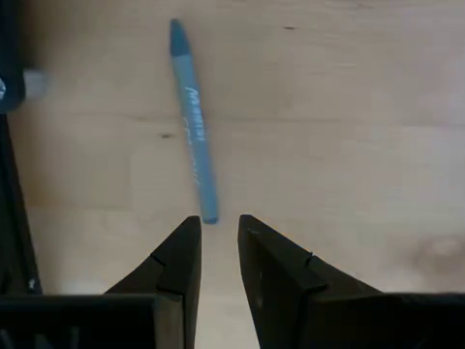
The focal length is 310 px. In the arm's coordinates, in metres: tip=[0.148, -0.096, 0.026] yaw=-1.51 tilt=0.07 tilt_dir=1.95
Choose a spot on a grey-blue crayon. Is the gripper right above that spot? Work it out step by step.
Grey-blue crayon: pixel (179, 45)
Spot straight below the gripper: (215, 188)
Gap right in the picture ≈ -0.015 m
Gap up in the picture ≈ 0.062 m
Picture right, in the arm's axes = (cos(yaw), sin(yaw)) = (cos(-1.51), sin(-1.51)) = (0.061, -0.998)
Picture up, in the arm's axes = (-sin(yaw), cos(yaw)) = (0.998, 0.061)
Move = gap right × picture right + gap up × picture up = -0.015 × (0.061, -0.998) + 0.062 × (0.998, 0.061) = (0.061, 0.019) m
New position = tip + move = (0.148, -0.096) + (0.061, 0.019) = (0.209, -0.077) m
Distance to move = √(0.061² + 0.019²) = 0.064 m
Lined up (within 0.02 m)? 0.064 ≥ 0.02, so no
